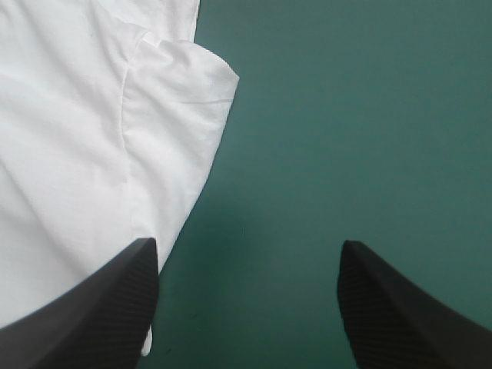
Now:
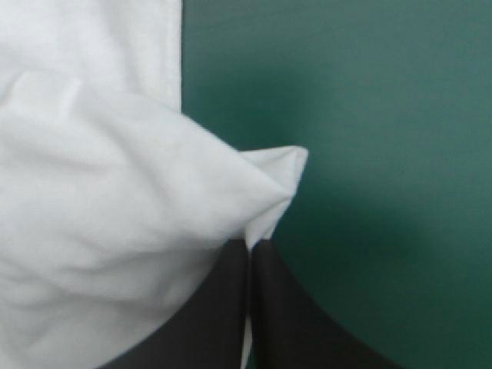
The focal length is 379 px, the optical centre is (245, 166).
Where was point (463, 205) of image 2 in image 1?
[288, 109]
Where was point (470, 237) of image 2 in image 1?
[291, 121]
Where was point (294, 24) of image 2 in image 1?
[237, 49]
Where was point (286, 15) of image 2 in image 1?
[235, 46]
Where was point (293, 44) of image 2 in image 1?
[236, 55]
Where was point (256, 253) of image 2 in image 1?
on the gripper
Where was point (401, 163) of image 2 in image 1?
[269, 93]
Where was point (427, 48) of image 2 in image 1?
[275, 59]
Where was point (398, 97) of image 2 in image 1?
[267, 72]
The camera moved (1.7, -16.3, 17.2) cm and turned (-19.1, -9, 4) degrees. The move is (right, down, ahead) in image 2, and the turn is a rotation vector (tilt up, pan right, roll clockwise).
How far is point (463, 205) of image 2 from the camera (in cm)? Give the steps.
In image 1: (288, 109)
Lens distortion: small
With the camera's turn undone = (288, 109) rotated by (19.1, 9, -4) degrees = (350, -43)
Disparity in y = -43 - 205 = -248 px
Pixels from centre = -43 - 166 = -209 px
Depth = (focal length × move down - pixels from centre × move ahead) / disparity = (379 × (-16.3) - (-209) × 17.2) / (-248) = (-6177.7 - (-3594.8)) / (-248) = -2582.9 / (-248) = 10.4 cm
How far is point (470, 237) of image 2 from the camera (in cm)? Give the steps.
In image 1: (291, 121)
Lens distortion: small
With the camera's turn undone = (291, 121) rotated by (19.1, 9, -4) degrees = (353, -28)
Disparity in y = -28 - 237 = -265 px
Pixels from centre = -28 - 166 = -194 px
Depth = (focal length × move down - pixels from centre × move ahead) / disparity = (379 × (-16.3) - (-194) × 17.2) / (-265) = (-6177.7 - (-3336.8)) / (-265) = -2840.9 / (-265) = 10.7 cm
